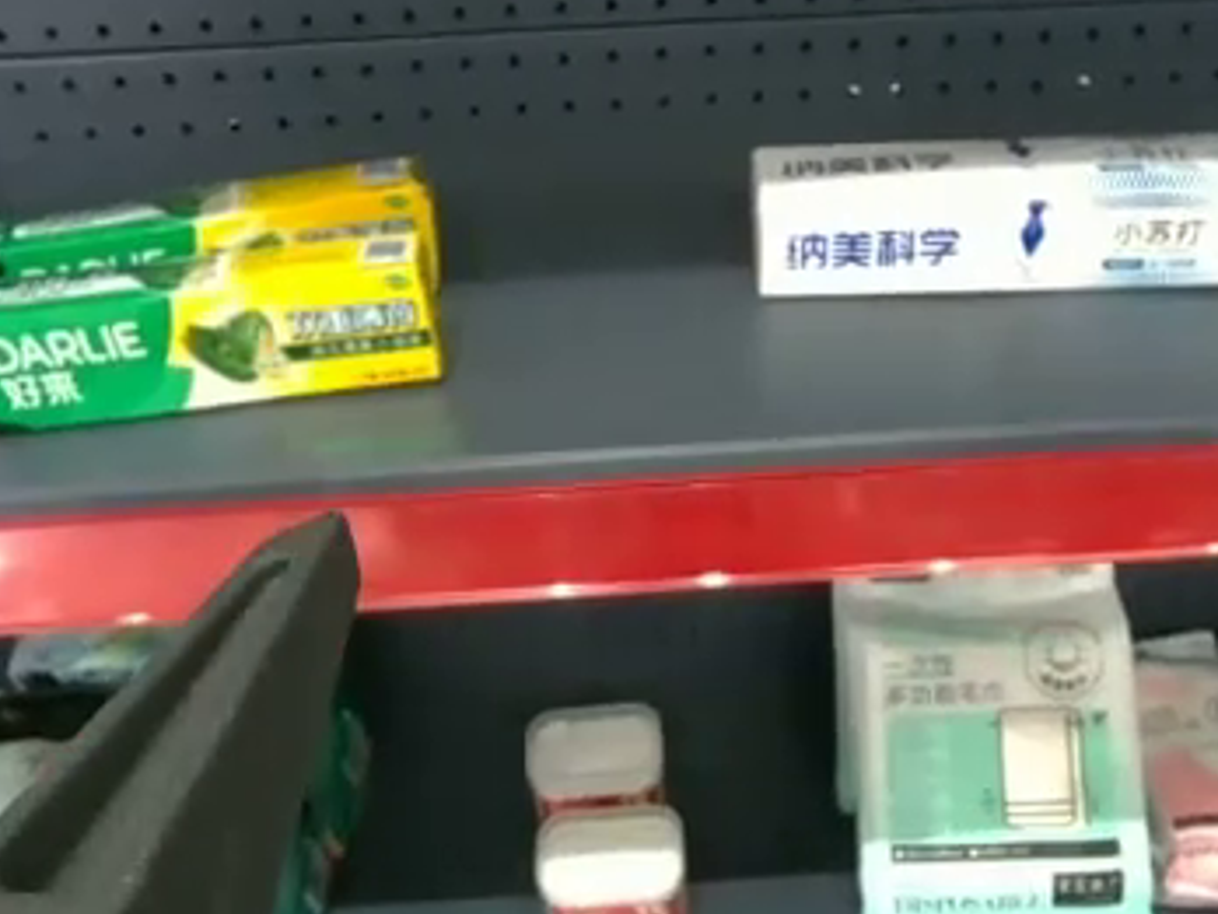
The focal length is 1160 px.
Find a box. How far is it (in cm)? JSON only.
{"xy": [974, 215], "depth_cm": 44.2}
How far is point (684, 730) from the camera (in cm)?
81.7
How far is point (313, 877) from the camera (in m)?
0.718
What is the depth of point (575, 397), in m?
0.411
